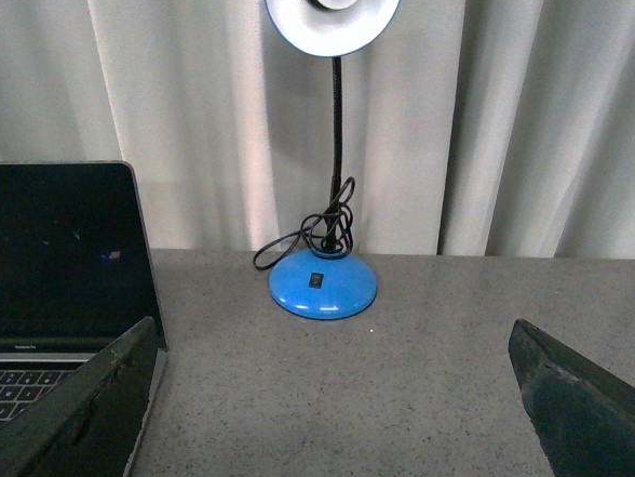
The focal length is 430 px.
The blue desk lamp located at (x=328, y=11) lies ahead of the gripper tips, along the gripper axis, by 35 centimeters.
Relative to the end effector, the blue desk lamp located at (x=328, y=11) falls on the right.
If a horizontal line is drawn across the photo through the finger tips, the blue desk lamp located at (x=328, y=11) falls above it.
